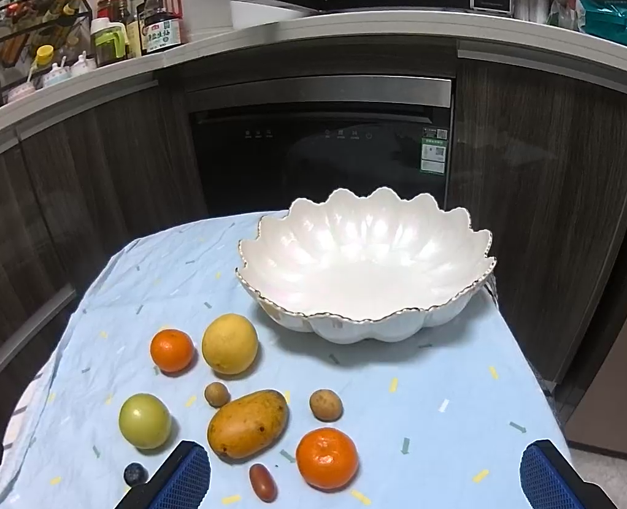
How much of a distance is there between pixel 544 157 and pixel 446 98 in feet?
0.614

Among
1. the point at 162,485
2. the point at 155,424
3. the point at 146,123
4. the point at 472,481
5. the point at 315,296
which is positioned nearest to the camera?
the point at 162,485

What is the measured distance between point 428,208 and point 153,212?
0.651m

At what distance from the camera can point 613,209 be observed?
49.3 centimetres

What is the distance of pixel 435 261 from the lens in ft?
1.495

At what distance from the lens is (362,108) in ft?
2.120

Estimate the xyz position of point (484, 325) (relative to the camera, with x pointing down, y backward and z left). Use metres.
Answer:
(0.071, -0.361, -0.179)

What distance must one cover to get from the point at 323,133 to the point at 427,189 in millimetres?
224

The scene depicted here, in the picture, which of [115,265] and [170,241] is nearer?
[115,265]

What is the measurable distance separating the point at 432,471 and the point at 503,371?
0.126m

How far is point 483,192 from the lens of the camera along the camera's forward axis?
61.5 cm

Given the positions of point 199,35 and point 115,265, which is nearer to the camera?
point 115,265

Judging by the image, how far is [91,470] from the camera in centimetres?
26.3

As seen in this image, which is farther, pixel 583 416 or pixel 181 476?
pixel 583 416

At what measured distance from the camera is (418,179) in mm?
666

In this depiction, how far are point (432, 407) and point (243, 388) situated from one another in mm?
175

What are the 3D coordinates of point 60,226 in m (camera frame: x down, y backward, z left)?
(-0.083, -0.634, 0.505)

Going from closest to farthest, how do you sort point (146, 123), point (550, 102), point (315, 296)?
point (315, 296)
point (550, 102)
point (146, 123)

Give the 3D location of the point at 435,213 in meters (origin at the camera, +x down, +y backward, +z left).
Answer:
(-0.058, -0.483, -0.159)

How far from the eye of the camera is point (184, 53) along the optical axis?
2.340 feet

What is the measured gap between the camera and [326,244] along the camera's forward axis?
514 mm

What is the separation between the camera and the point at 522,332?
70.5cm

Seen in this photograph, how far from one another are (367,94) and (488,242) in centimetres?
37.5
